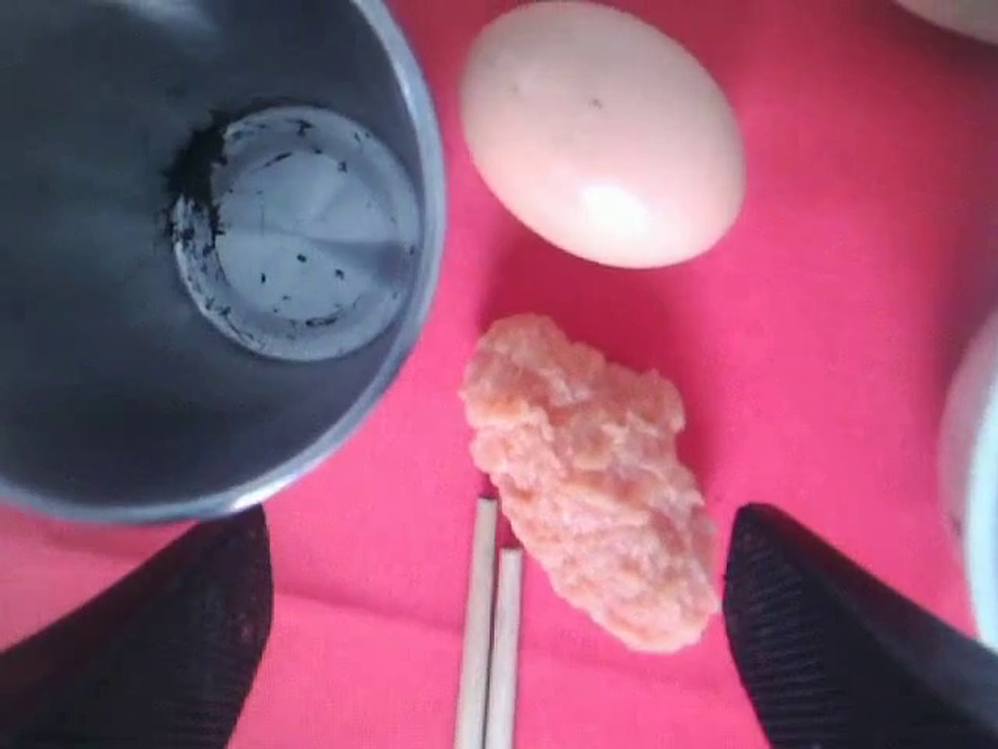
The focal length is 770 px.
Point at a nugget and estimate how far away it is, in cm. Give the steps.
Pixel: (590, 476)
Edge pixels: (548, 318), (632, 650)
Span in pixels = √((632 - 548)² + (650 - 318)²) = 342 px
Real span ≈ 6.8 cm
Distance = focal length × real span / span in pixels = 770 × 6.8 / 342 = 15.3 cm
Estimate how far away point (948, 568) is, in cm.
17.1
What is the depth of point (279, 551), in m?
0.11
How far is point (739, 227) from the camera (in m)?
0.17
